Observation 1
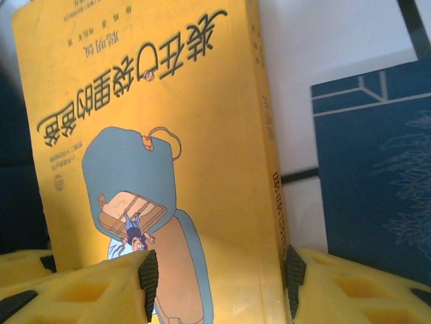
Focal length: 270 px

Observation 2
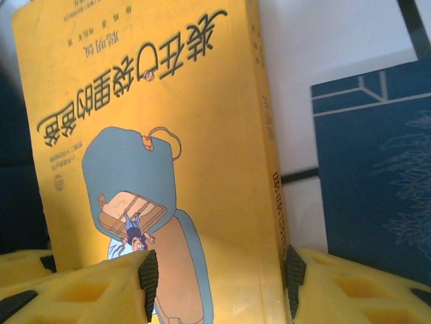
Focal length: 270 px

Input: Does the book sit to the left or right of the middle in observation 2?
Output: Left
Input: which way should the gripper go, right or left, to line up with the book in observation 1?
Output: Left
